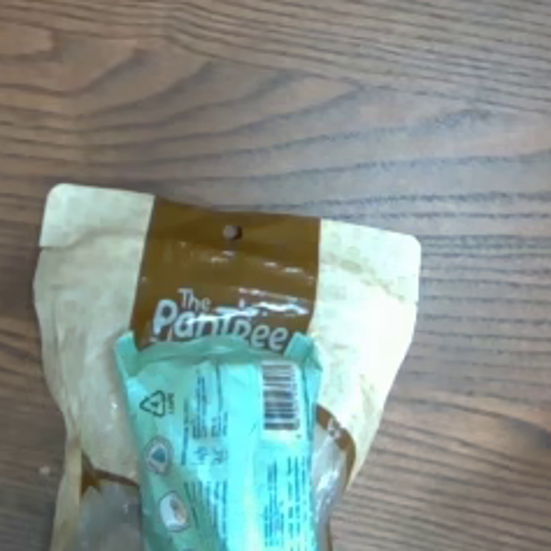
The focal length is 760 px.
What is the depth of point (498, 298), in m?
0.313
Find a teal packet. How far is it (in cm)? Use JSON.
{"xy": [219, 394], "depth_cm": 26.6}
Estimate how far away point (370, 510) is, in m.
0.313
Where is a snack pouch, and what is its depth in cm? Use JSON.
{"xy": [168, 270], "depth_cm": 29.3}
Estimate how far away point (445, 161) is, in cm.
31.5
